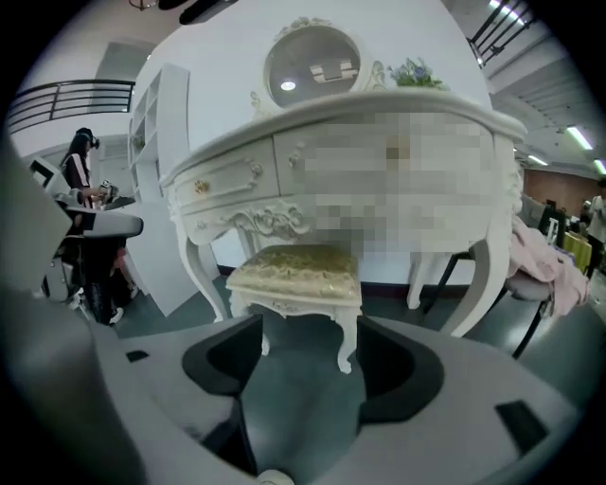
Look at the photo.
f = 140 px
What distance separates point [331, 172] from the camera (cm)?
21.9

Camera-to-stool located at [295, 270] range (cm)?
35.6

What's the camera depth reading for point [369, 353] (cm)?
7.2

Please give distance of the stool located at [295, 270] from point [250, 246]. Report lengths in cm.
57.1

what is distance of point [220, 206] to the camera
Report lengths in cm.
32.1

Quick one: depth of point [250, 246] (cm)?
83.6

